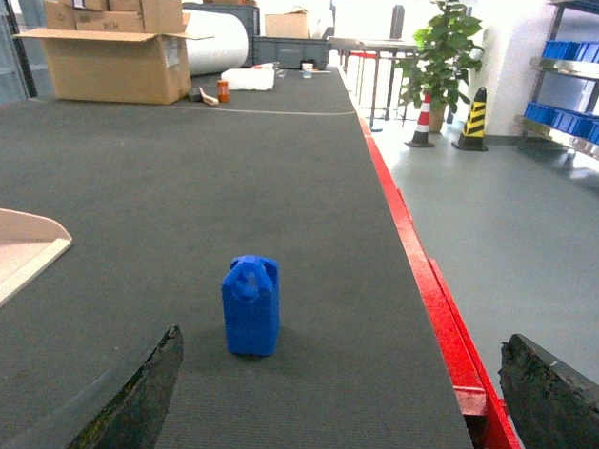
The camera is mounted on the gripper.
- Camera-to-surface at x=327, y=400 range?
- About 32.2 cm
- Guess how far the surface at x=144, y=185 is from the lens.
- About 76.9 cm
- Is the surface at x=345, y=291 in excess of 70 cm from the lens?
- No
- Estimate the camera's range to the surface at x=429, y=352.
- About 37.3 cm
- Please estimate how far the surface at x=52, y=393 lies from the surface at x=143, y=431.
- About 32.4 cm
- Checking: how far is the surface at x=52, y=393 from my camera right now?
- About 32.7 cm
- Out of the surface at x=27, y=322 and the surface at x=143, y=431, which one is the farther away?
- The surface at x=27, y=322
